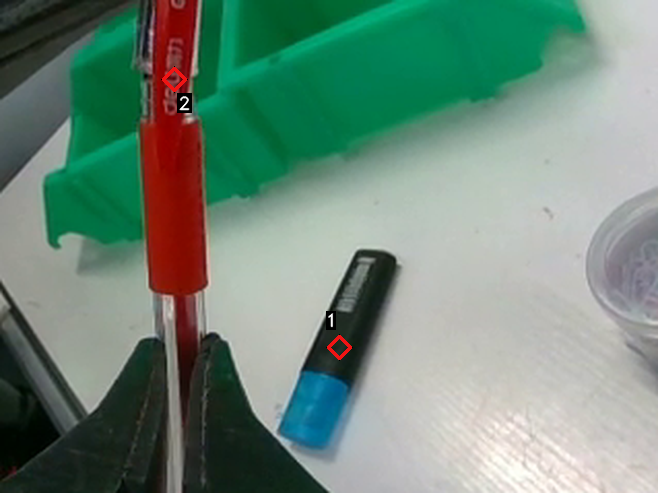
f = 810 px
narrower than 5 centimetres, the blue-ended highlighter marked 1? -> Yep.
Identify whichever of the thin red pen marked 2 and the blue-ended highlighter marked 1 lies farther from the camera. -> The blue-ended highlighter.
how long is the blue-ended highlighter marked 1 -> 10.4 centimetres.
